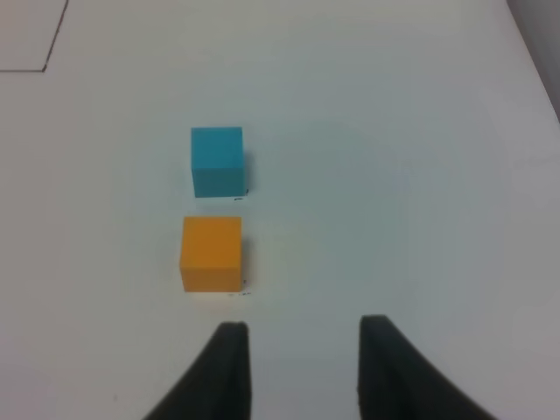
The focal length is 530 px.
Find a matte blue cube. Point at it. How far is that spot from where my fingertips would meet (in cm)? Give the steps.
Where the fingertips would meet: at (292, 343), depth ≈ 12.0 cm
Matte blue cube: at (216, 148), depth ≈ 41.4 cm
Forward = object depth − fingertip depth = 41.4 − 12.0 = 29.4 cm
Right of the fingertips ≈ -5.3 cm
Down from the fingertips ≈ -7.8 cm
Distance = √(forward² + right² + down²) = √(29.4² + (-5.3)² + (-7.8)²) = 30.9 cm
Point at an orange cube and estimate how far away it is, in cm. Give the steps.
Position in the image: (211, 253)
Opposite edges: (210, 217), (210, 290)
Size in pixels = 290 − 217 = 73 px
True size ≈ 5.3 cm
Depth = focal length × true size ÷ size in pixels = 530 × 5.3 ÷ 73 = 38.5 cm
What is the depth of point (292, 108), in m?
0.502
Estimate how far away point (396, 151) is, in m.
0.479
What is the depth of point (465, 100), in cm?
52.3
